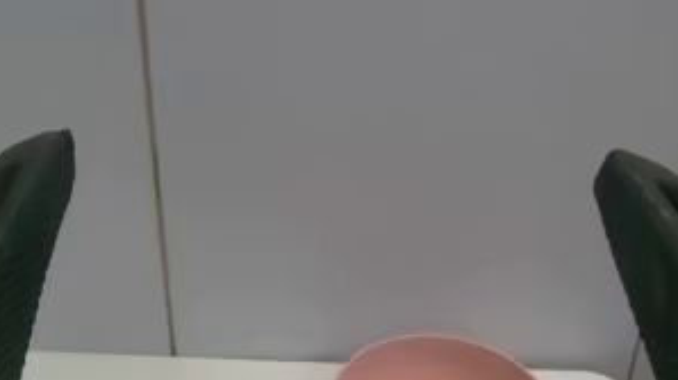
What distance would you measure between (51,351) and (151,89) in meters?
0.273

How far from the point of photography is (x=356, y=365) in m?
0.537

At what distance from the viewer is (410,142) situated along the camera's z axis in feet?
1.839

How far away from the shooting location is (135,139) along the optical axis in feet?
1.822

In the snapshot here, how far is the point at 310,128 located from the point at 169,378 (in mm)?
251

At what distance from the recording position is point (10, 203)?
0.315ft

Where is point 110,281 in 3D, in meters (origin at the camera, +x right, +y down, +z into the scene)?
(-0.195, 0.077, 0.612)

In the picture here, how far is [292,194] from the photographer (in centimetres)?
57.8

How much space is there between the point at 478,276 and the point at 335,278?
0.383 feet

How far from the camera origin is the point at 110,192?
22.65 inches

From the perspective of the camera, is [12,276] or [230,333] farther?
[230,333]

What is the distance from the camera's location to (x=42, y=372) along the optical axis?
0.620 meters

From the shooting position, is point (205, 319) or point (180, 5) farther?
point (205, 319)

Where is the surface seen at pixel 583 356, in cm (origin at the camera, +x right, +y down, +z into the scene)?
(20.9, 14.3, 65.5)

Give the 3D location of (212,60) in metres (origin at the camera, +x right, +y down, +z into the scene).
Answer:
(-0.092, -0.093, 0.528)

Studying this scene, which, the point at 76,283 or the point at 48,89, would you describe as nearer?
the point at 48,89

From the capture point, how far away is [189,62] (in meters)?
0.529

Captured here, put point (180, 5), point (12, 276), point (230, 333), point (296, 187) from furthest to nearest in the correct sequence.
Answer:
point (230, 333) → point (296, 187) → point (180, 5) → point (12, 276)

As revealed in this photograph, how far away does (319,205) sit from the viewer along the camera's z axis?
58.3 centimetres

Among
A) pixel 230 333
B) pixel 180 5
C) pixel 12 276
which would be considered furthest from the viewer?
pixel 230 333

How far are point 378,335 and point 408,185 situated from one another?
146 mm

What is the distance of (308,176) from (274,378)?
18.4 centimetres

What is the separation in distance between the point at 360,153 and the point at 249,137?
0.085m
